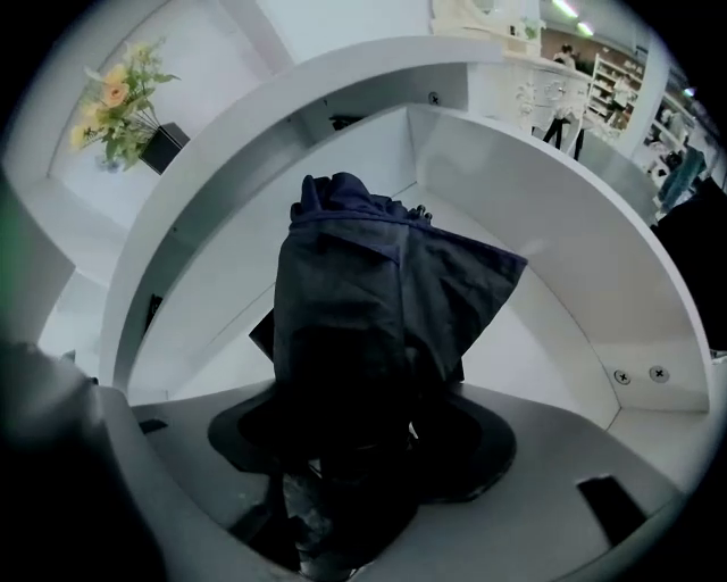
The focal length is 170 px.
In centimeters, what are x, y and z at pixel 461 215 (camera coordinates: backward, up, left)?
(-12.7, 6.5, -8.4)

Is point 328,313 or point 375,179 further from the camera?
point 375,179

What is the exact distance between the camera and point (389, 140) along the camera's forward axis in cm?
9.8

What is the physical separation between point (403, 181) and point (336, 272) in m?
0.12

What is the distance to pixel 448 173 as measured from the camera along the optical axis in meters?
0.11

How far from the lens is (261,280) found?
14.4 cm

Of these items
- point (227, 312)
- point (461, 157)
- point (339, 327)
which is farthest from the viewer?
point (227, 312)

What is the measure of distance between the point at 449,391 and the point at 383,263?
0.07 m

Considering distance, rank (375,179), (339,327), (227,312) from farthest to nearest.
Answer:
(227,312)
(375,179)
(339,327)

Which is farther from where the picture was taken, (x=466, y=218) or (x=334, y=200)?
(x=466, y=218)

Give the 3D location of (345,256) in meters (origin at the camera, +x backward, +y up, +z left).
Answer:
(-0.079, 0.017, 0.008)

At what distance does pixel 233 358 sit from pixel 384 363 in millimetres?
190

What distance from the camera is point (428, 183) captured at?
0.449ft

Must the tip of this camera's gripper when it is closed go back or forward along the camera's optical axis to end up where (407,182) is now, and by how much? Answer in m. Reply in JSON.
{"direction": "forward", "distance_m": 0.036}

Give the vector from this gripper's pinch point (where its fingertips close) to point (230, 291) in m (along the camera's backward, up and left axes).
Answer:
(-0.023, 0.053, 0.109)

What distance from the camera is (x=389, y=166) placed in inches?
4.73

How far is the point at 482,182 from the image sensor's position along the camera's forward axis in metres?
0.09

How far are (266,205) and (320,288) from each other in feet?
0.22

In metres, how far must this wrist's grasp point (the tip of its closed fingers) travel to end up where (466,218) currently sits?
0.15

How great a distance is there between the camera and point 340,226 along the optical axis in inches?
3.08

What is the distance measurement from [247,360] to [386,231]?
0.19 m

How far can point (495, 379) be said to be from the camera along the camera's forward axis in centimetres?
9.0

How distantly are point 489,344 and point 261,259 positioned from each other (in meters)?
0.18

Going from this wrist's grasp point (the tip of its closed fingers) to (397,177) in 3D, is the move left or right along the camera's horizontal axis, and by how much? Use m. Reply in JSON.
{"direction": "right", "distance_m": 0.037}

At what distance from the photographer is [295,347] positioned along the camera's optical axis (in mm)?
73

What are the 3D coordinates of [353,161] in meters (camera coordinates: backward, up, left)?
(-0.101, 0.088, 0.006)

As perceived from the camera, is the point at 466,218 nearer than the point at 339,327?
No
